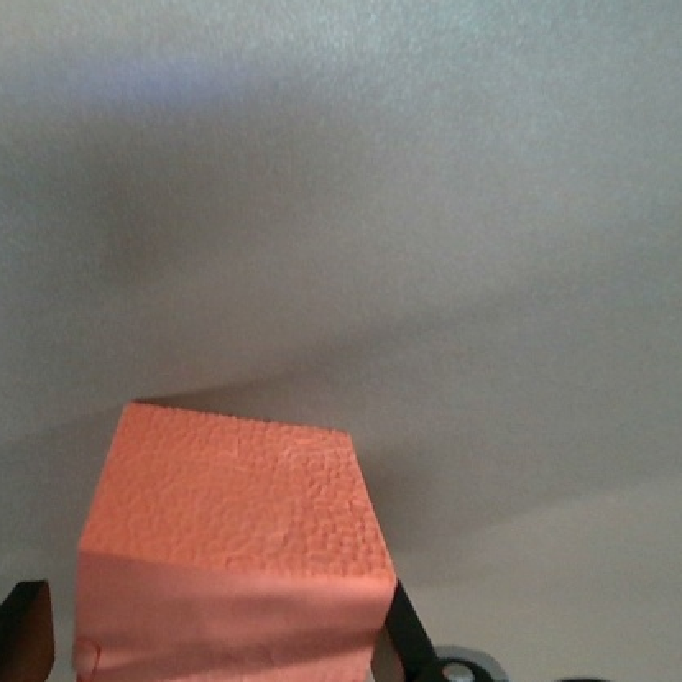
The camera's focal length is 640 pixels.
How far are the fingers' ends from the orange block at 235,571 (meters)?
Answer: 0.052
